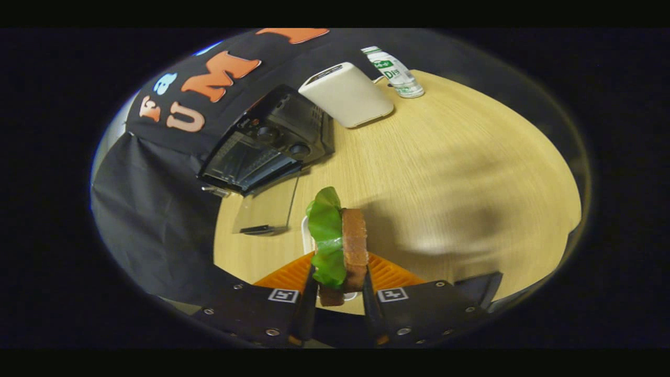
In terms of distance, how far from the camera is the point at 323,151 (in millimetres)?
307

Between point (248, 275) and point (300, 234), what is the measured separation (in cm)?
23.7

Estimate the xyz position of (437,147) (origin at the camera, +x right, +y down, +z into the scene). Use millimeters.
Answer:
(137, -77, 203)

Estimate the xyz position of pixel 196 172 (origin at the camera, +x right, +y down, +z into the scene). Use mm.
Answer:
(-1043, -195, 906)

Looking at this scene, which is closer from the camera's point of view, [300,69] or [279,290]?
[279,290]

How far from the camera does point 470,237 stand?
135mm

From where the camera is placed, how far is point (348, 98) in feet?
0.836

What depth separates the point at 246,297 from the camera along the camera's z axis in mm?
61

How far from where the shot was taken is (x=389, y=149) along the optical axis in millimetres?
253

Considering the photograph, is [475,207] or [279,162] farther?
[279,162]

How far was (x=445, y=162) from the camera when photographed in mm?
189

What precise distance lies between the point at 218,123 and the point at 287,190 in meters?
0.813

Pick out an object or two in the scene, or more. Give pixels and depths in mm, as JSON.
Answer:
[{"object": "wooden table", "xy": [445, 173], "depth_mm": 184}, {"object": "white box", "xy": [346, 94], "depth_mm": 246}, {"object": "bottle", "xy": [393, 72], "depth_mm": 232}, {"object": "toaster oven", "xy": [267, 141], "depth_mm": 253}, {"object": "brown slice", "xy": [355, 248], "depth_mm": 109}, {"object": "green lettuce leaf", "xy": [325, 235], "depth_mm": 114}]

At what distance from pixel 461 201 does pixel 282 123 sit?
278 mm

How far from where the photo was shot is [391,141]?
25.7 centimetres

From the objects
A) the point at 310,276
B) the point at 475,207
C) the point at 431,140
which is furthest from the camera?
the point at 431,140

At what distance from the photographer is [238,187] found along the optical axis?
0.493 meters

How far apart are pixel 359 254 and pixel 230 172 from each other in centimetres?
53.2
